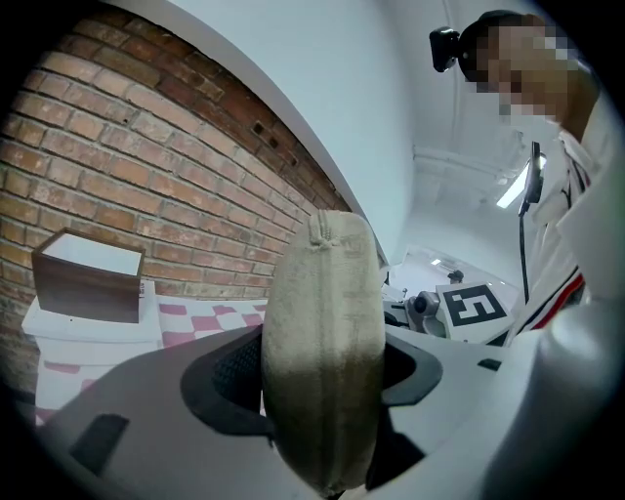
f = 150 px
Question: The surface at x=382, y=182 — depth (cm)?
Answer: 93.7

Question: Find the distance between the case near x=326, y=361 and the camera. (Unit: cm)
Answer: 6.9

Question: Q: distance between the surface at x=243, y=325 and the case near x=326, y=361 (cm)?
Answer: 48.8

Question: what is distance of the surface at x=243, y=325 to the camera
(Unit: cm)
Answer: 45.1

Question: Can you estimate how far the surface at x=278, y=358 is from the surface at x=382, y=182 (cm)?
Answer: 116.0

Question: what depth is the surface at x=410, y=195 at
(Unit: cm)
Answer: 205.3

